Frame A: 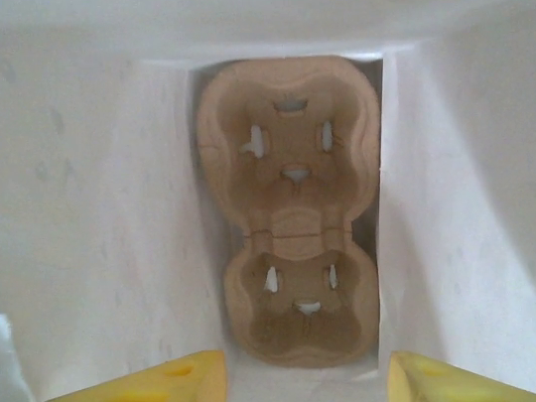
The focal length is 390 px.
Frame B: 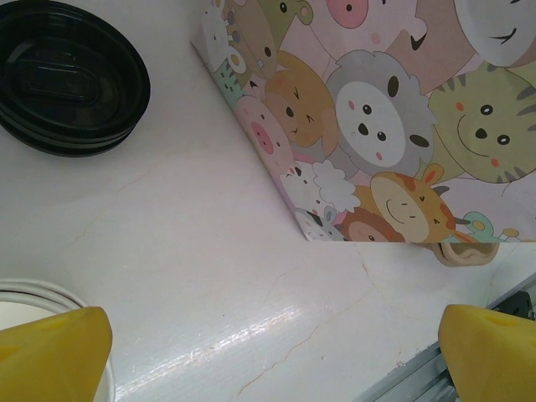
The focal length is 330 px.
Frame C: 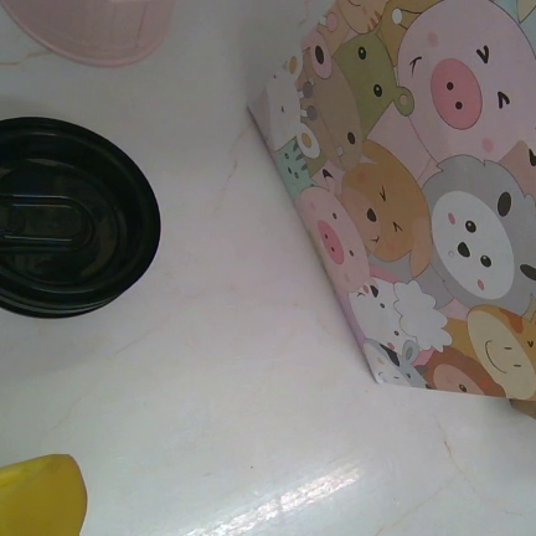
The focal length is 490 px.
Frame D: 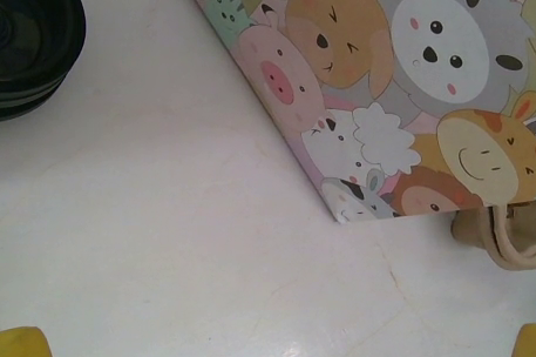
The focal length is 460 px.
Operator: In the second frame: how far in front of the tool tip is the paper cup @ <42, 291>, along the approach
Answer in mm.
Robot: 85 mm
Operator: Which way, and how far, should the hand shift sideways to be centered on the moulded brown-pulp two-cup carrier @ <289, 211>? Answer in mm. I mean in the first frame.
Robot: 11 mm left
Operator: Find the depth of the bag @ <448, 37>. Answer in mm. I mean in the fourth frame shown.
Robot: 187 mm
